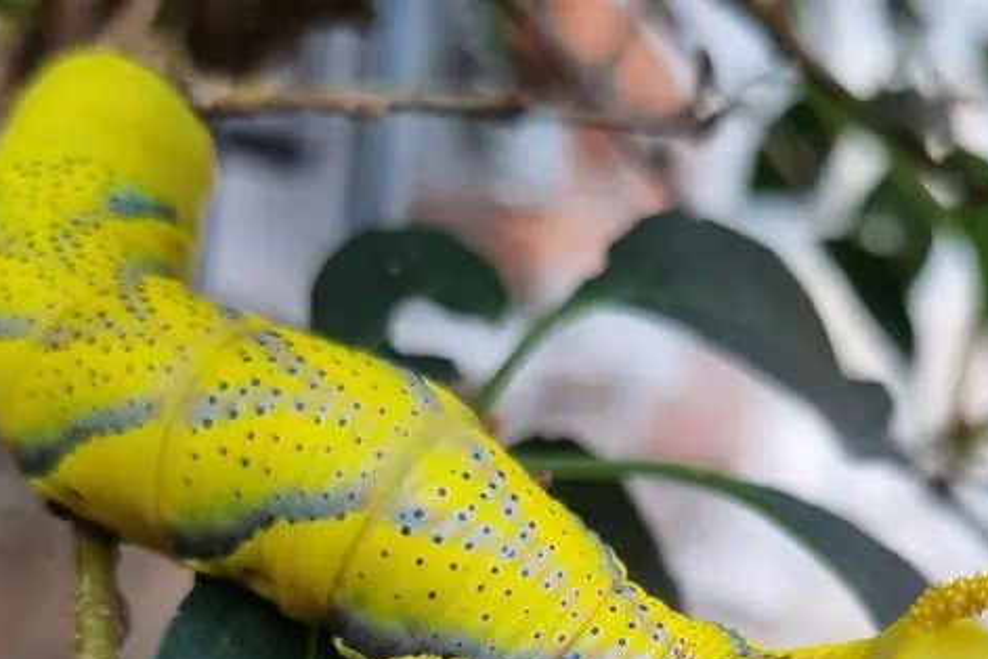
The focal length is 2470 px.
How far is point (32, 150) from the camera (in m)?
0.226
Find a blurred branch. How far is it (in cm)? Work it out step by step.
Location: (435, 105)
Opposite edges: (191, 93), (716, 118)
Size in pixels = √((716 - 191)² + (118 - 93)²) = 526 px
Physical size ≈ 4.9 cm
Depth = focal length × physical size / size in pixels = 2470 × 4.9 / 526 = 23.0 cm
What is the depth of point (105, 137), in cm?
22.8
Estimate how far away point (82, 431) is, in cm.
20.3
